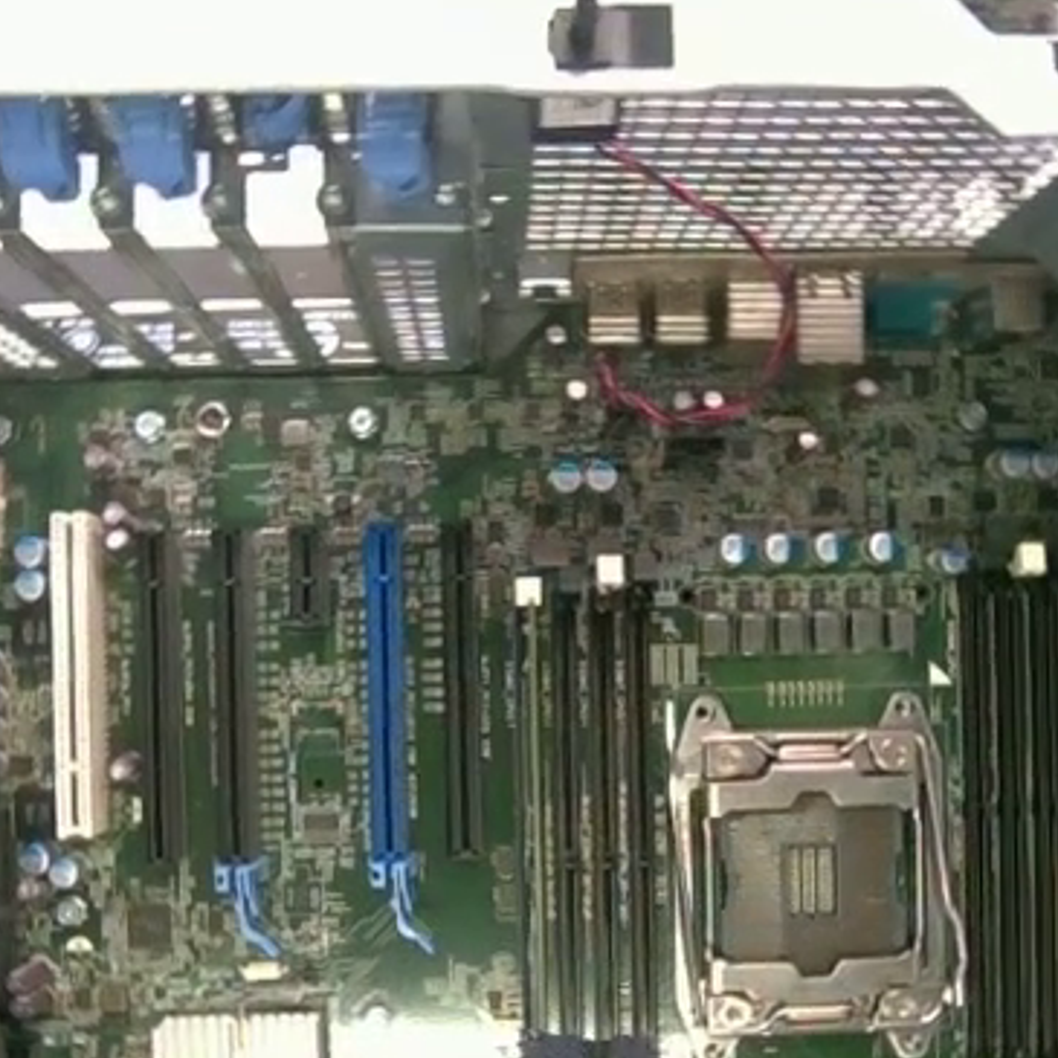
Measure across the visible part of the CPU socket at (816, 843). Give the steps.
Real size ≈ 8.3 cm
Edges: (815, 733), (819, 1031)
Size in pixels = √((819 − 815)² + (1031 − 733)²) = 298 px
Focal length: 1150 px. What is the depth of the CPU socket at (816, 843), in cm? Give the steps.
Distance = focal length × real size ÷ size in pixels = 1150 × 8.3 ÷ 298 = 32.0 cm
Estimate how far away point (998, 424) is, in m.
0.33
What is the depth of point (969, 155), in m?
0.23
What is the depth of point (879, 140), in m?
0.22
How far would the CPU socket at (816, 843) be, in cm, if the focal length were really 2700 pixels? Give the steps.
Distance = focal length × real size ÷ size in pixels = 2700 × 8.3 ÷ 298 = 75.2 cm
